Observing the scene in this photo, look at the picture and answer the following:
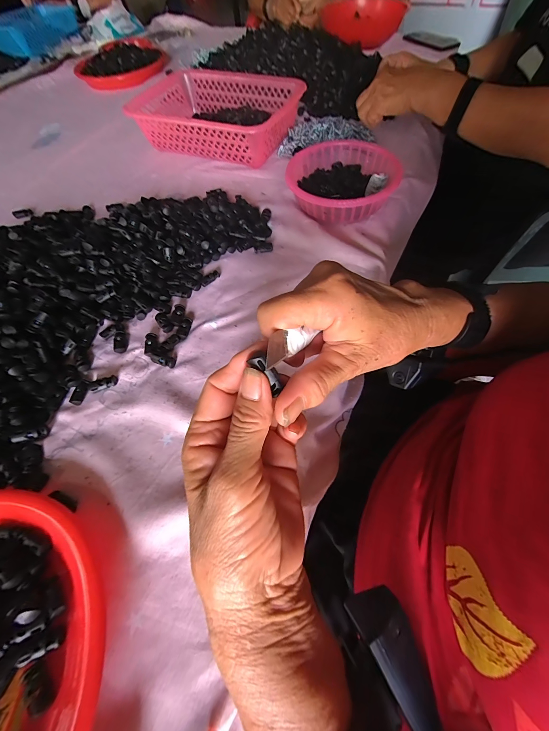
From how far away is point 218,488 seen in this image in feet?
0.484

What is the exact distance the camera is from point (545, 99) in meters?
0.345

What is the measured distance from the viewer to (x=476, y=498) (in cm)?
18.3

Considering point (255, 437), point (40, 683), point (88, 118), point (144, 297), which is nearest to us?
point (255, 437)

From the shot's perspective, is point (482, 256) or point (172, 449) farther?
point (482, 256)

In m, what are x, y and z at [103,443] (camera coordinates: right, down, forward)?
(-0.172, 0.077, 0.309)

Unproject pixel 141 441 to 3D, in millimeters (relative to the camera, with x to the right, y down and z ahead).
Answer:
(-134, 75, 308)

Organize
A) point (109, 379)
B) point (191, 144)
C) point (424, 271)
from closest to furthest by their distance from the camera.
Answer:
point (109, 379), point (191, 144), point (424, 271)

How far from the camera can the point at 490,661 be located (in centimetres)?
14.7

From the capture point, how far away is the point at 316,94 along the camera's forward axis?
610 millimetres

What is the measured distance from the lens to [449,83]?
41.0 cm

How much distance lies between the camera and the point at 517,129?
37.7 cm

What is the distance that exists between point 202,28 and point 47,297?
124.0 centimetres

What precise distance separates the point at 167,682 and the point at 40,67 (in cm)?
137.7

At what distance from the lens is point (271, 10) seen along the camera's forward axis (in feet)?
2.697

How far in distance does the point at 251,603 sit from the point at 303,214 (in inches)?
17.79

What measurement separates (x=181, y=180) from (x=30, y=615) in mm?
588

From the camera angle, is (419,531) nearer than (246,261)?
Yes

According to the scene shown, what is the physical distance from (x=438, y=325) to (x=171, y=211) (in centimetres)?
39.6

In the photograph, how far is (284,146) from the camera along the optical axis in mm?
532

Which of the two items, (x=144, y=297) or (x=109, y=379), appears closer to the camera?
(x=109, y=379)

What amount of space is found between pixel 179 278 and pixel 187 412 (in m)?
0.192

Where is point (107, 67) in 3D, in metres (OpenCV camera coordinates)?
(-0.423, -0.763, 0.710)
